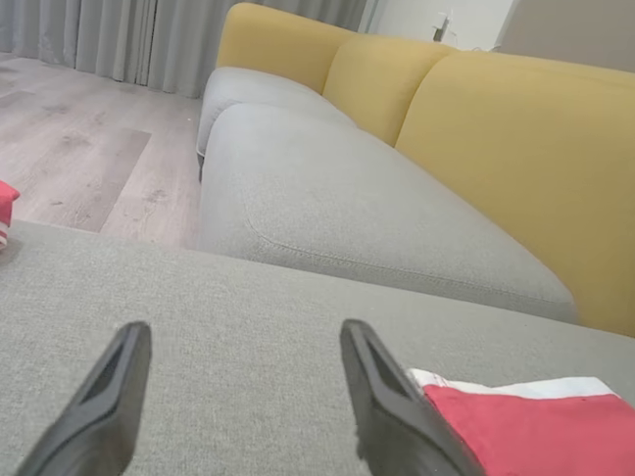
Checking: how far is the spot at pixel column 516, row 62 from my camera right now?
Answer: 1.33 meters or so.
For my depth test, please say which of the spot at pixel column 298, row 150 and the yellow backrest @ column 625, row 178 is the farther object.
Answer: The spot at pixel column 298, row 150, by depth.
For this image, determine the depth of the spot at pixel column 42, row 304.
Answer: Around 0.29 meters.
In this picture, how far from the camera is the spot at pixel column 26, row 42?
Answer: Its depth is about 3.26 meters.
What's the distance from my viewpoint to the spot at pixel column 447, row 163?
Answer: I'd say 1.39 meters.
